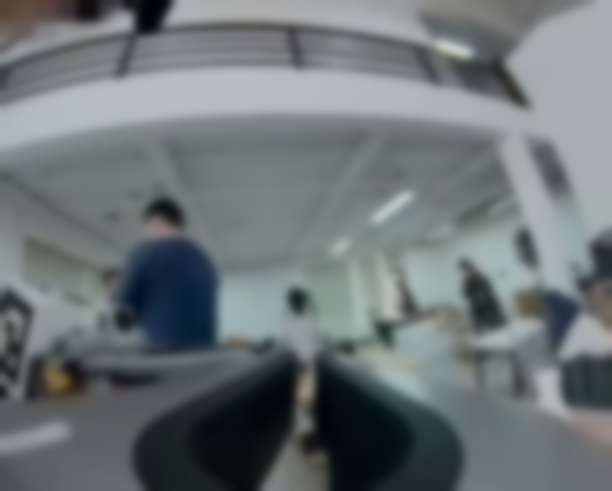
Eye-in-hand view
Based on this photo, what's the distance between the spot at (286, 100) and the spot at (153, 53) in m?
1.35 m
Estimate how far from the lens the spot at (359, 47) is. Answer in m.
2.17 m
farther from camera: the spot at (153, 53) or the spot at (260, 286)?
the spot at (260, 286)
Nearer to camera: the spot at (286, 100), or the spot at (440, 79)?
the spot at (286, 100)
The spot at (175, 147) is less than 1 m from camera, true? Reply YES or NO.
NO
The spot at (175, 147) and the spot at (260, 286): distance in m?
4.69 m
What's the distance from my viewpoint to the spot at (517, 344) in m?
1.56 m
